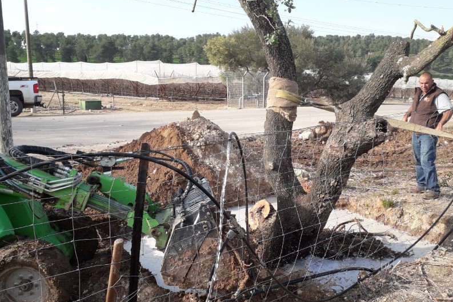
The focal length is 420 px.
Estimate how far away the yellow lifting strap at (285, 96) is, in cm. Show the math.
Edges: (268, 91), (305, 101)
Physical span ≈ 35.6 cm
Span in pixels = √((305 − 268)² + (101 − 91)²) = 38 px
Distance = focal length × physical span / span in pixels = 420 × 35.6 / 38 = 393.5 cm
